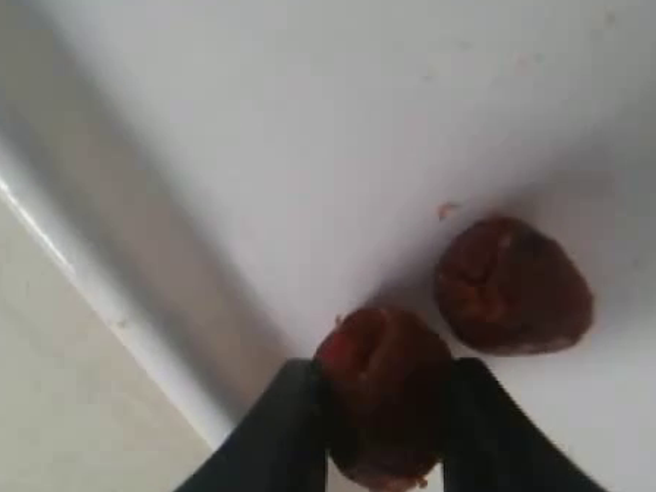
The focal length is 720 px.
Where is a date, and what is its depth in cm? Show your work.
Position in the image: (384, 394)
Edge pixels: (375, 306), (406, 491)
Size in the image = sqrt((406 - 375)**2 + (491 - 306)**2) = 188 px
Actual size ~ 3.0 cm
Depth = focal length * actual size / size in the image = 720 * 3.0 / 188 = 11.5 cm
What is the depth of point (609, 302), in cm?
13.3
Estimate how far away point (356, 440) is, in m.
0.114
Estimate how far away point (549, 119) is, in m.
0.119
